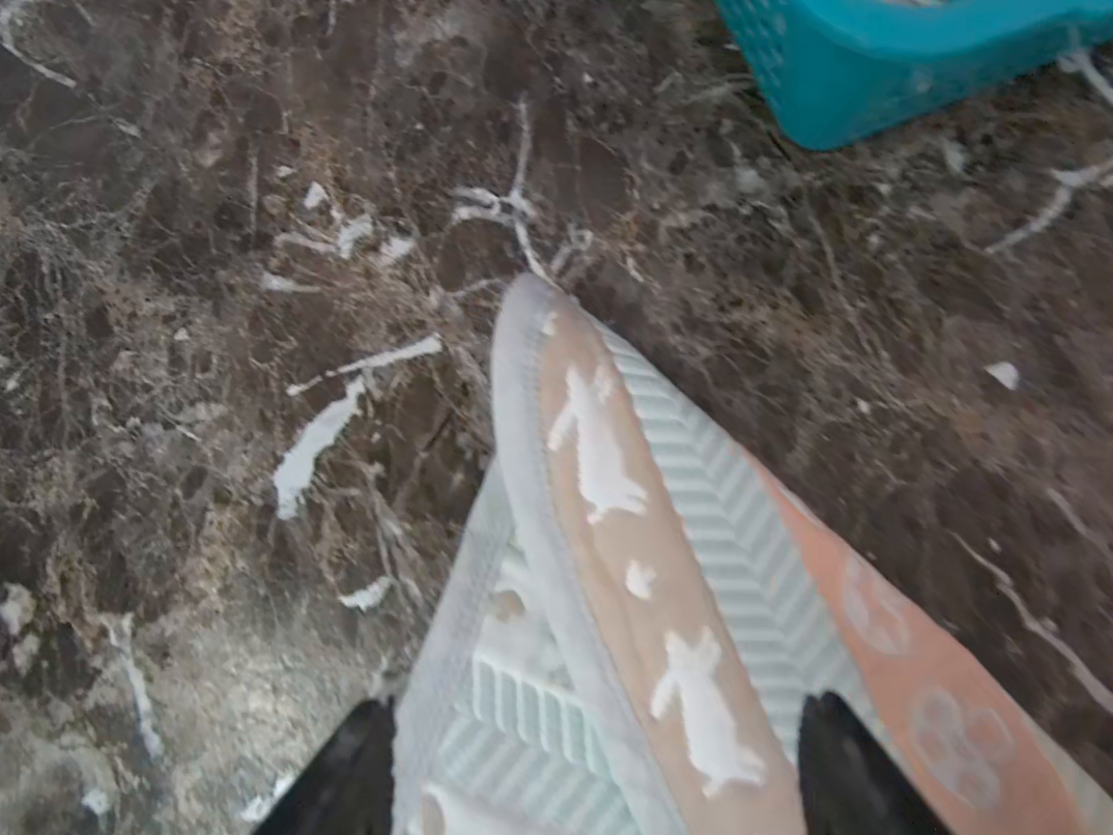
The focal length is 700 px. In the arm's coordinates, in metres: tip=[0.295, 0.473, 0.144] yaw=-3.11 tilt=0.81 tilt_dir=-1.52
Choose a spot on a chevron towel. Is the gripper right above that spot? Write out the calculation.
Chevron towel: at (685, 577)
Going straight down, the gripper lands at: (599, 661)
Offset right in the image ≈ 0.026 m
Offset up in the image ≈ 0.021 m
Image right, in the arm's axes = (cos(yaw), sin(yaw)) = (cos(-3.11), sin(-3.11)) = (-1.000, -0.032)
Image up, in the arm's axes = (-sin(yaw), cos(yaw)) = (0.032, -1.000)
Move = offset right × image right + offset up × image up = 0.026 × (-1.000, -0.032) + 0.021 × (0.032, -1.000) = (-0.025, -0.022) m
New position = tip + move = (0.295, 0.473) + (-0.025, -0.022) = (0.270, 0.451) m
Length of the move = √((-0.025)² + (-0.022)²) = 0.033 m
Lined up (within 0.02 m)? 0.033 ≥ 0.02, so no
